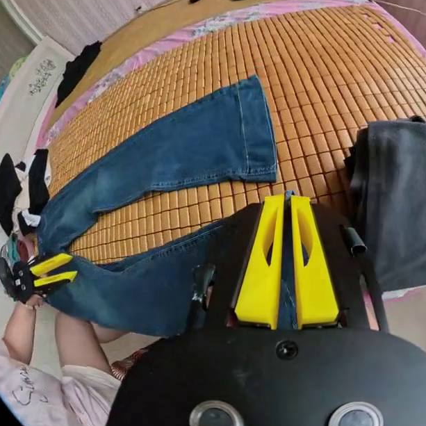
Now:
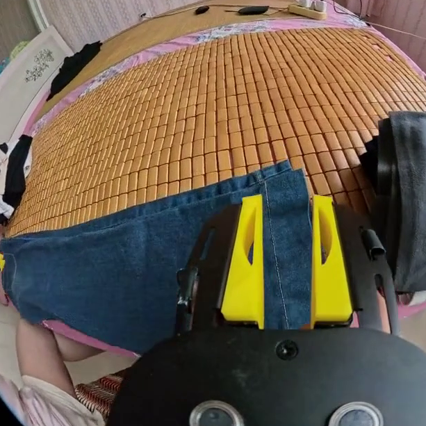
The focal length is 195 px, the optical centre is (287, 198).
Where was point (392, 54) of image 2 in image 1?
[394, 34]
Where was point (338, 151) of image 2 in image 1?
[325, 153]
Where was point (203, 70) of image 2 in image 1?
[199, 71]
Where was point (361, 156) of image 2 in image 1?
[346, 159]
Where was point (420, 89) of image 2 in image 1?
[422, 74]
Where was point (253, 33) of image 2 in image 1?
[247, 22]
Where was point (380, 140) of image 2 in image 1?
[358, 150]
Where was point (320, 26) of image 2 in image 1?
[317, 7]
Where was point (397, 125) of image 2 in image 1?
[374, 138]
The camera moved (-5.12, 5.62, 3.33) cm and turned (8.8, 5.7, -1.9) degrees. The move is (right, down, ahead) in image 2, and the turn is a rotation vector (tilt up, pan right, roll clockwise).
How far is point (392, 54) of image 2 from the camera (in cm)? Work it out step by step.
In image 1: (394, 34)
Lens distortion: too large to triangulate
Estimated depth ≈ 50.3 cm
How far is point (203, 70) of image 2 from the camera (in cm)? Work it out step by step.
In image 1: (199, 71)
Lens distortion: too large to triangulate
Estimated depth ≈ 44.5 cm
